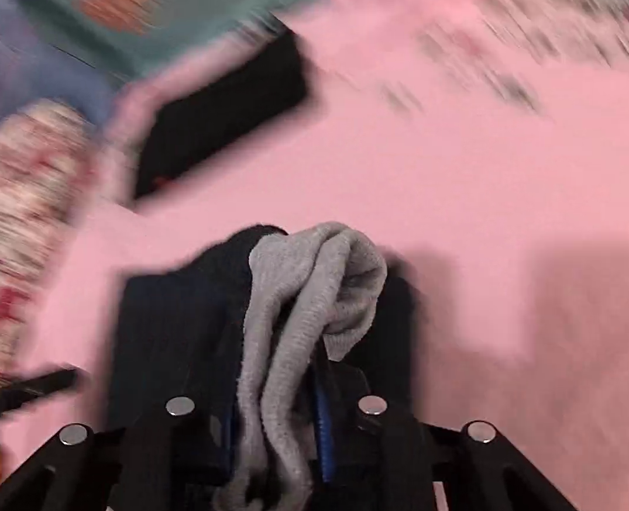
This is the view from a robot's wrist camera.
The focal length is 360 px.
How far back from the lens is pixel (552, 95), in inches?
The depth of pixel (552, 95) is 8.6 in.
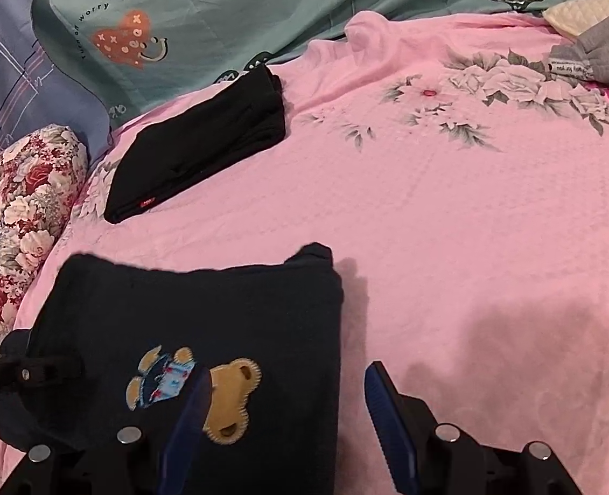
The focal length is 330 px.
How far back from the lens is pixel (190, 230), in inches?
The depth of pixel (190, 230) is 12.7 in.
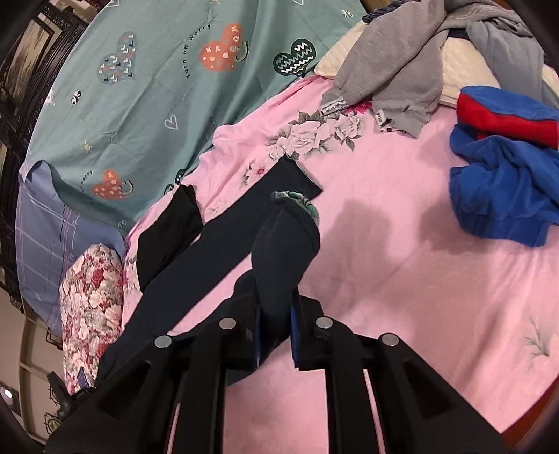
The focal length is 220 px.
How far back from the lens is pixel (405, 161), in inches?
The depth of pixel (405, 161) is 10.1 in.
